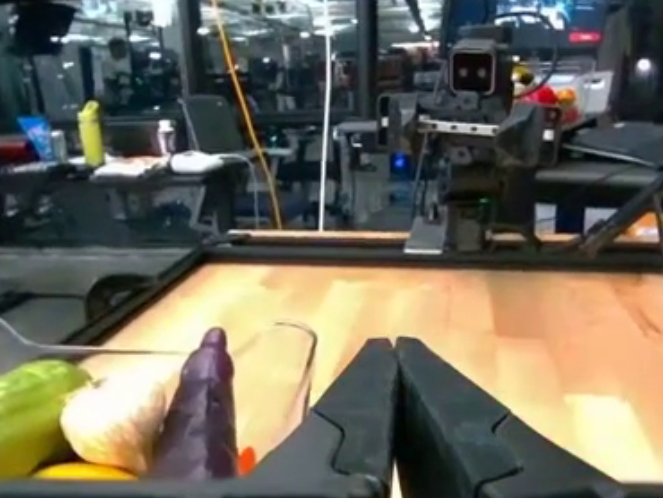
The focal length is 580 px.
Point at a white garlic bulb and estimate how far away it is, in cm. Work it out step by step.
Location: (113, 412)
Endpoints: (65, 404), (157, 427)
Span in pixels = √((157 - 65)² + (427 - 404)²) = 95 px
Actual span ≈ 4.5 cm
Depth = focal length × actual span / span in pixels = 580 × 4.5 / 95 = 27.5 cm
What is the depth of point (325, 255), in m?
0.79
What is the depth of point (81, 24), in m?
3.50
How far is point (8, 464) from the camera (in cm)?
25.2
